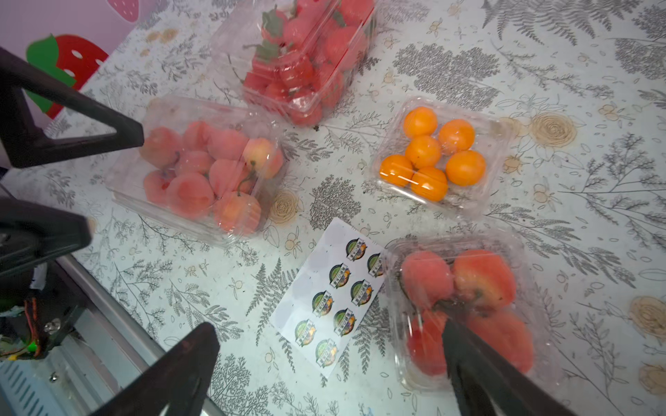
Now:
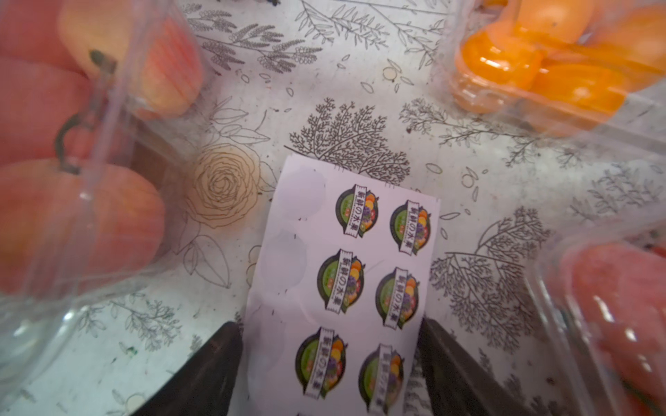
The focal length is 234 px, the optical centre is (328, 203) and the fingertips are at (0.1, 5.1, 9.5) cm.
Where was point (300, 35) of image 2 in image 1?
[325, 145]
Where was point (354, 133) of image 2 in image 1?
[339, 191]
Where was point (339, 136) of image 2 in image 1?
[332, 191]
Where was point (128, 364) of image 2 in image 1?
[238, 269]
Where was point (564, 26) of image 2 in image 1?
[423, 158]
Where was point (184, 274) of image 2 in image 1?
[263, 239]
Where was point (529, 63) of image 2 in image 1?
[404, 174]
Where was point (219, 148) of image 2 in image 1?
[283, 191]
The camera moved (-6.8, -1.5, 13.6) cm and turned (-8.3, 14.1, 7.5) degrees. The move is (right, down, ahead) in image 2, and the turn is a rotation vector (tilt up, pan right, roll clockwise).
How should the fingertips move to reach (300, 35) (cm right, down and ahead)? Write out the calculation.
Match in image 1: (325, 145)
Lens distortion: small
Corrected for the turn = (325, 145) rotated by (8.3, -14.1, -7.5) degrees = (254, 109)
Parallax in y = 109 - 35 = 74 px
Pixels from centre = 109 - 203 = -94 px
Depth = (focal length × move down - pixels from centre × move ahead) / parallax = (234 × (-1.5) - (-94) × 13.6) / 74 = (-351 - (-1278.4)) / 74 = 927.4 / 74 = 12.5 cm
Right of the camera ≈ -1.5 cm
Down from the camera ≈ -8.4 cm
From the fingertips = (right, down, depth) - fingertips = (-1.5, -8.4, 12.5) - (0.1, 5.1, 9.5) = (-1.6, -13.5, 3.0) cm
If I closed now, would that point be between the fingertips? no
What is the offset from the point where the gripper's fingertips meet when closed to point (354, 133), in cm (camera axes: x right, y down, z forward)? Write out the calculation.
Match in image 1: (339, 191)
Lens distortion: small
Corrected for the turn = (339, 191) rotated by (8.3, -14.1, -7.5) degrees = (276, 158)
Parallax in x = 276 - 354 = -78 px
Pixels from centre = 276 - 328 = -52 px
Depth = (focal length × move right - pixels from centre × move ahead) / parallax = (234 × (-6.8) - (-52) × 13.6) / (-78) = (-1591.2 - (-707.2)) / (-78) = -884 / (-78) = 11.3 cm
Right of the camera ≈ 1.2 cm
Down from the camera ≈ -3.2 cm
From the fingertips = (right, down, depth) - fingertips = (1.2, -3.2, 11.3) - (0.1, 5.1, 9.5) = (1.1, -8.3, 1.8) cm
If I closed now, would that point be between the fingertips? no
